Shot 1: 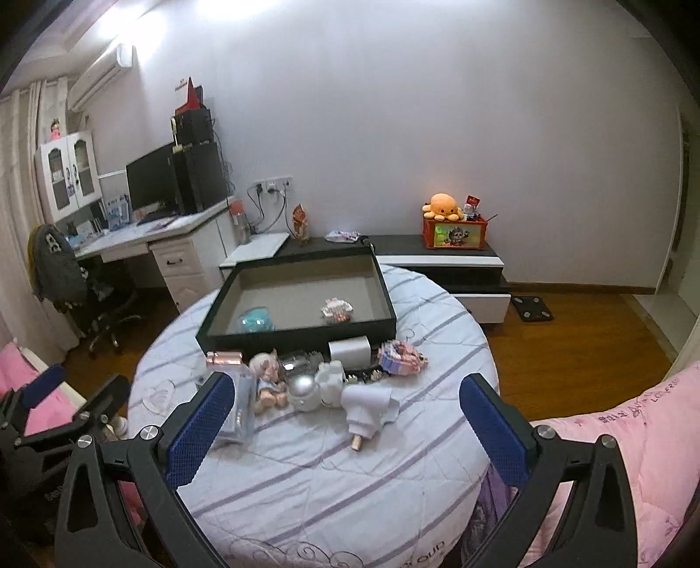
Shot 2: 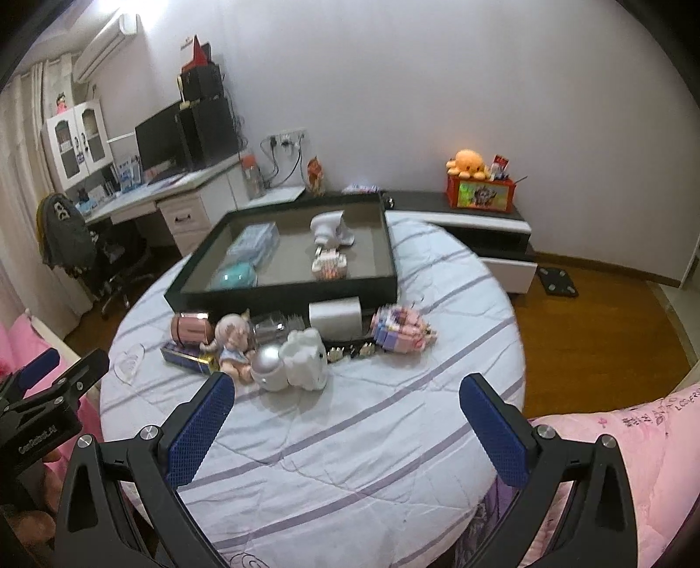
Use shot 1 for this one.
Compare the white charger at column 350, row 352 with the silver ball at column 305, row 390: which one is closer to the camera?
The closer one is the silver ball.
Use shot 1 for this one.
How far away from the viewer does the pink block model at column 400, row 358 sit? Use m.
I'd estimate 0.307 m.
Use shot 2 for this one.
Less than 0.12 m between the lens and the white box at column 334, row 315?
No.
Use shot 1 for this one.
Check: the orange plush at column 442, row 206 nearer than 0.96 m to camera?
No.
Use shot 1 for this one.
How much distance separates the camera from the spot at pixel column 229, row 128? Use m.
Close to 1.240 m.
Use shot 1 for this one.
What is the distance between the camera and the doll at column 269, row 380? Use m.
Somewhere near 0.301 m.
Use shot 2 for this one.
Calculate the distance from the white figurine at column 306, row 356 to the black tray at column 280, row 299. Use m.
About 0.090 m.
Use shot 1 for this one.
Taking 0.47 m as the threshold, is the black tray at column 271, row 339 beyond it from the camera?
No.
